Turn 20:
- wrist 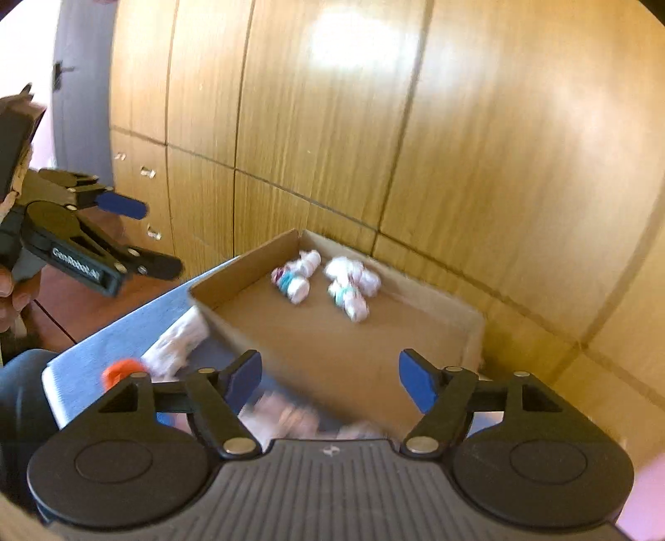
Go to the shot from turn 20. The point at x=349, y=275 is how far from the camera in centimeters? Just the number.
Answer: 42.3
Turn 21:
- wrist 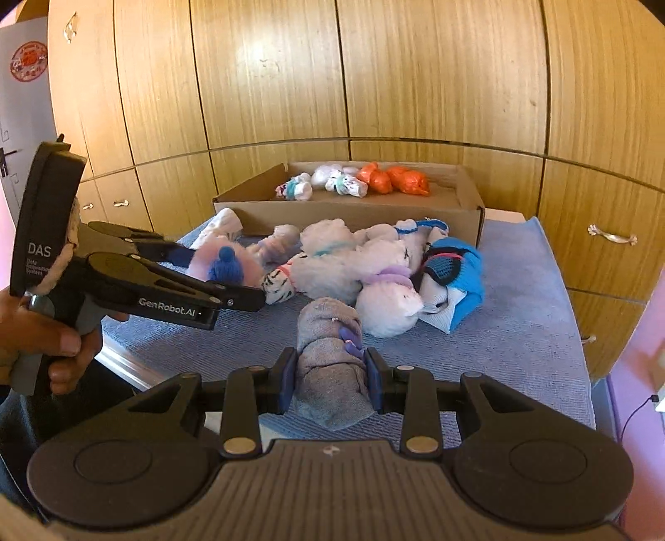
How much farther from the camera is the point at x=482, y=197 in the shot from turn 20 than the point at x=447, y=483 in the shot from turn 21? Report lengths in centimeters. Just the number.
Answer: 30.8
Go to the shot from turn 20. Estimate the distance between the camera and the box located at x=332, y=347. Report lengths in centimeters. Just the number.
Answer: 35.7
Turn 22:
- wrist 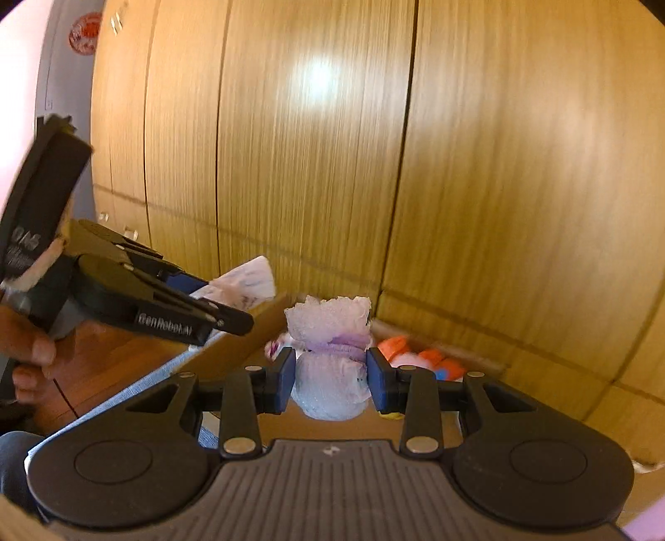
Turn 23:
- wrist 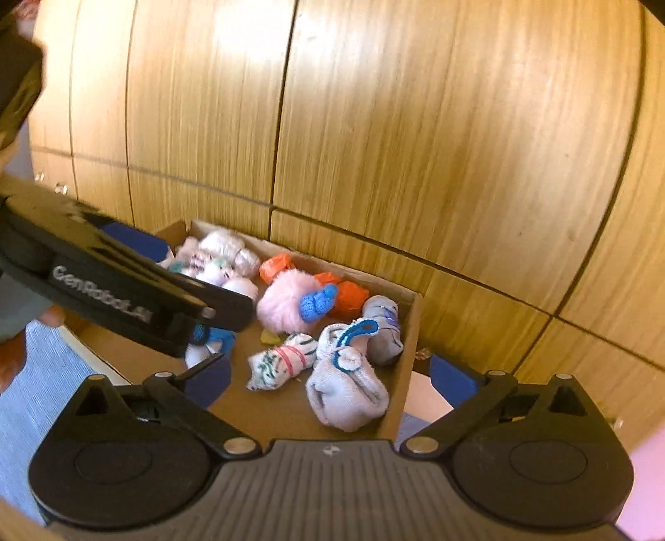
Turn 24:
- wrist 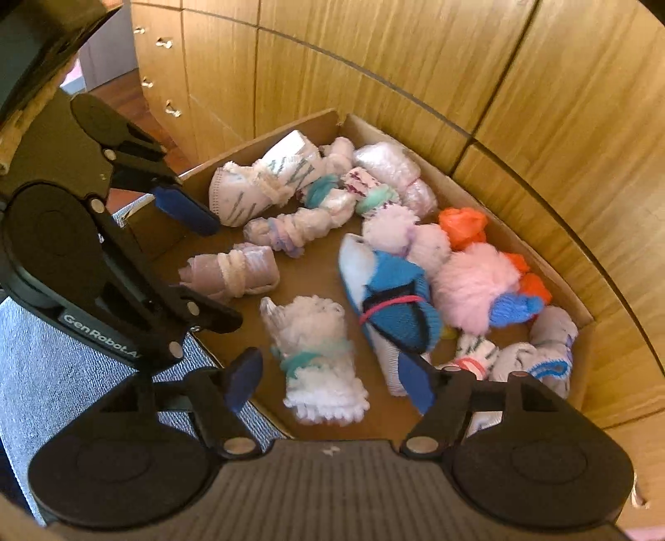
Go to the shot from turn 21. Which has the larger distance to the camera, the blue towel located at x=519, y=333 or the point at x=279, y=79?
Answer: point at x=279, y=79
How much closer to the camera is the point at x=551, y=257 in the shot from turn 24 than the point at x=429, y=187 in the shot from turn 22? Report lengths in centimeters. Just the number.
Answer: 11.7
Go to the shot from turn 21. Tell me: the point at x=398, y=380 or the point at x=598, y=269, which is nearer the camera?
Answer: point at x=398, y=380
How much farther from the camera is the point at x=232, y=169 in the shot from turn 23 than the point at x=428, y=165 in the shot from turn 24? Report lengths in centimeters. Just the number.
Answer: 9.1
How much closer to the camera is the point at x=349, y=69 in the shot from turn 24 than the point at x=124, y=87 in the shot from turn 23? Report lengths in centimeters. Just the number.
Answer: 8.4
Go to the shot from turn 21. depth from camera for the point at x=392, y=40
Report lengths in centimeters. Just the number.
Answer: 36.5
